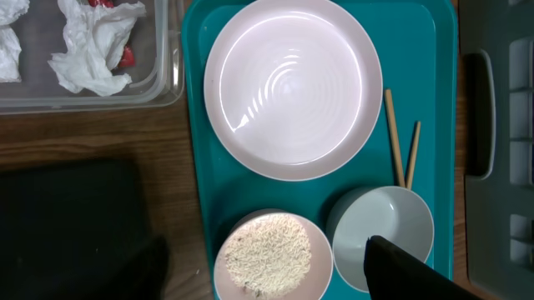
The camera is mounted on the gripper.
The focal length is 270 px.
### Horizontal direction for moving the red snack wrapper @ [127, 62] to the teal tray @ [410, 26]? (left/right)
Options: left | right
right

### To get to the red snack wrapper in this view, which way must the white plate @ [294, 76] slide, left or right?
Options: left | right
left

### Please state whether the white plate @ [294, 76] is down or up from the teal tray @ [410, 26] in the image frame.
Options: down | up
down

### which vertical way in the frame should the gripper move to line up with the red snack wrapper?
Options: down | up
up

